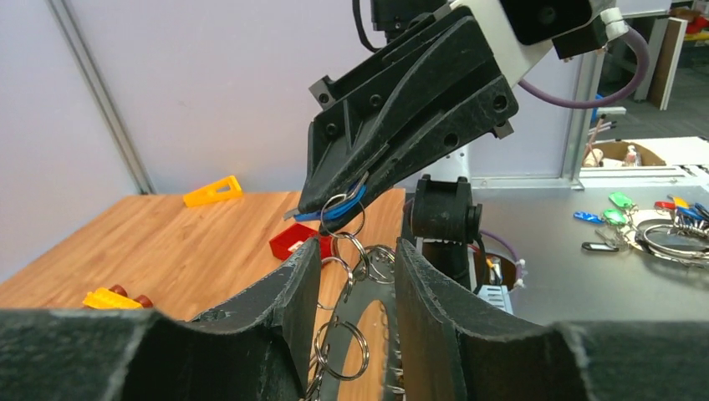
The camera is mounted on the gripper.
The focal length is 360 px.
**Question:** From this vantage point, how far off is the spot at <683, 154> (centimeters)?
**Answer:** 213.8

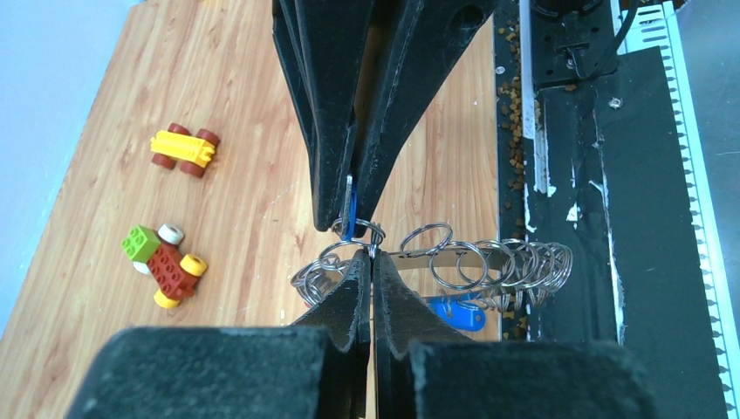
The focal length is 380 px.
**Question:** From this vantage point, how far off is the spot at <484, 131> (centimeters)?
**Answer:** 36.5

